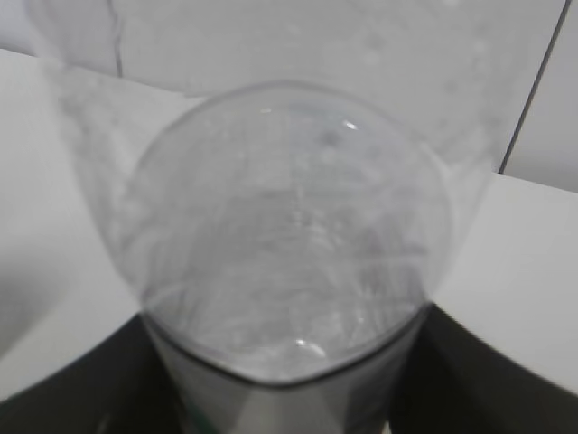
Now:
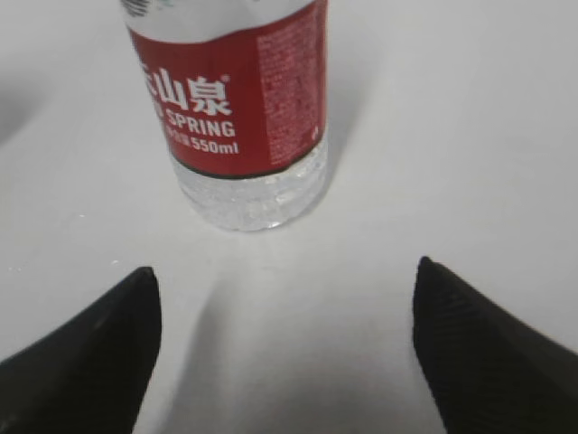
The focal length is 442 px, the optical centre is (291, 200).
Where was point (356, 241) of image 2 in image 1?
out of view
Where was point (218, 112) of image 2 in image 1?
out of view
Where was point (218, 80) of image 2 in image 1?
out of view
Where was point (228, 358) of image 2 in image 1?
out of view
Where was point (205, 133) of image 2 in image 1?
out of view
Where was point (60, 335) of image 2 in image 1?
on the gripper
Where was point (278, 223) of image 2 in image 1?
out of view
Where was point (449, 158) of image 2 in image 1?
out of view
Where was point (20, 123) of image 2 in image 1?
[25, 344]
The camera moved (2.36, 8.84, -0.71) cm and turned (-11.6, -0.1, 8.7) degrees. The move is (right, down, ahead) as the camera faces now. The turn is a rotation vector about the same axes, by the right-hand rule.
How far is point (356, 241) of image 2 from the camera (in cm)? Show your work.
In image 1: out of view, so can't triangulate
Estimated depth ≈ 17.5 cm
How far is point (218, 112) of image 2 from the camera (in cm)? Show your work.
In image 1: out of view, so can't triangulate
Estimated depth ≈ 13.3 cm
